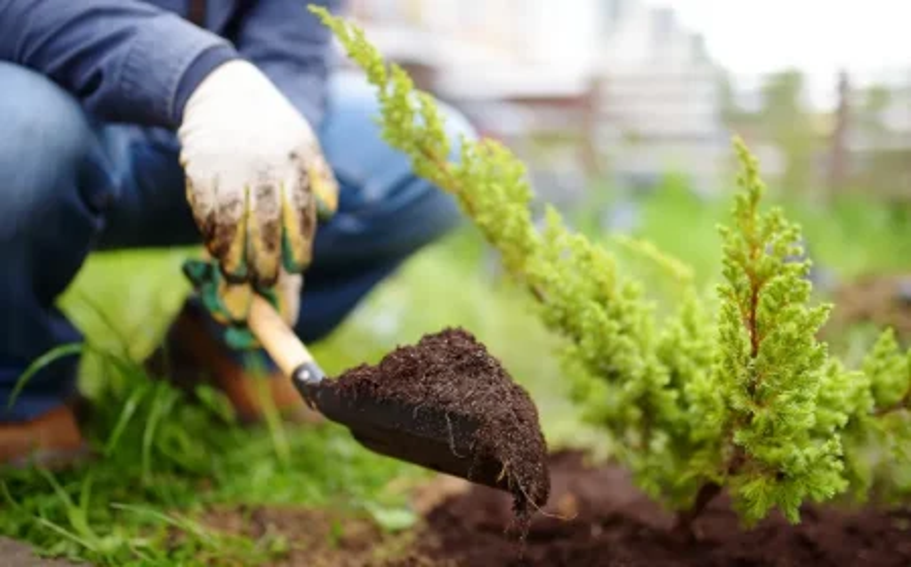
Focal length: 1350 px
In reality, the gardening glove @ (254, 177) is 9.2 cm wide.
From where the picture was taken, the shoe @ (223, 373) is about 127.2 cm away.
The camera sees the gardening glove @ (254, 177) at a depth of 86.5 cm.
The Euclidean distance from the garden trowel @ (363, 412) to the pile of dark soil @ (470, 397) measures 8.0 cm.
